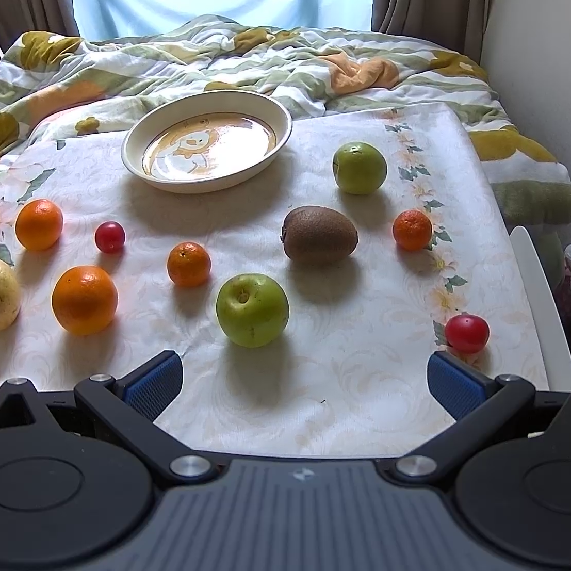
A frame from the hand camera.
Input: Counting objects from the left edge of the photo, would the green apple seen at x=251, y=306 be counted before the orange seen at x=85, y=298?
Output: no
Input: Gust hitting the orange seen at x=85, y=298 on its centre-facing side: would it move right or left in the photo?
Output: left
